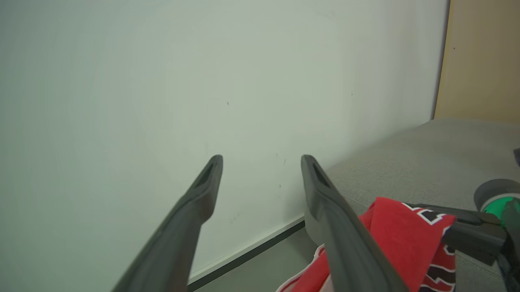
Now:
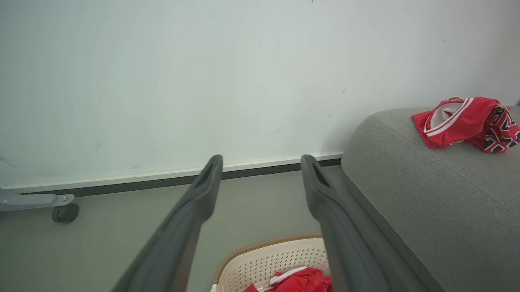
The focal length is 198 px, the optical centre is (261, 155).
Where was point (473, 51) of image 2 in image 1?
[370, 102]
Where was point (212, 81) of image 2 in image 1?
[141, 202]
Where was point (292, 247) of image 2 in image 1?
out of view
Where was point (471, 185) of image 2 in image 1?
hidden
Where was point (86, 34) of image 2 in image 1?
out of view
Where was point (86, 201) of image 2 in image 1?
out of view
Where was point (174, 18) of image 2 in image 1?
[86, 158]
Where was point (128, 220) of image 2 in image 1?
out of view
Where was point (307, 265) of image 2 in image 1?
out of view
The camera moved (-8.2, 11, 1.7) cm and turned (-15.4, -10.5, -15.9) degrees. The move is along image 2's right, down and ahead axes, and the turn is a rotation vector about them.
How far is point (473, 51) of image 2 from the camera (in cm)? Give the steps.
In image 1: (370, 102)
Lens distortion: too large to triangulate
Estimated depth ≈ 73.6 cm
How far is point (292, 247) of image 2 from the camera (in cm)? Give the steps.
In image 1: out of view, so can't triangulate
Estimated depth ≈ 46.0 cm
